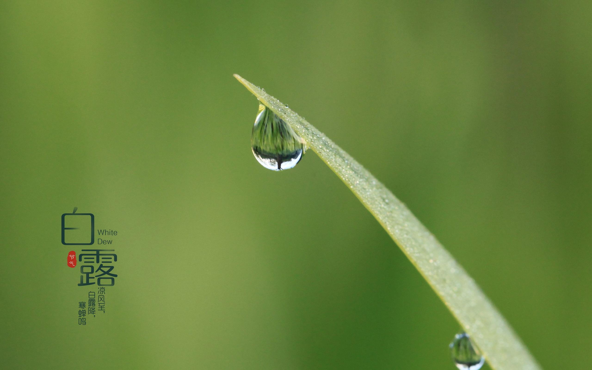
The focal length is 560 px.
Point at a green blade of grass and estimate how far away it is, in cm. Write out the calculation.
Location: (417, 247)
Edges: (237, 74), (528, 368)
Size in the image = sqrt((528 - 237)^2 + (368 - 74)^2) = 414 px
Real size: about 2.3 cm
Depth = focal length * real size / size in the image = 560 * 2.3 / 414 = 3.1 cm
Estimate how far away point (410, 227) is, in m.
0.033
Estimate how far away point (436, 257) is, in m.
0.032
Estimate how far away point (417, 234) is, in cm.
3.3
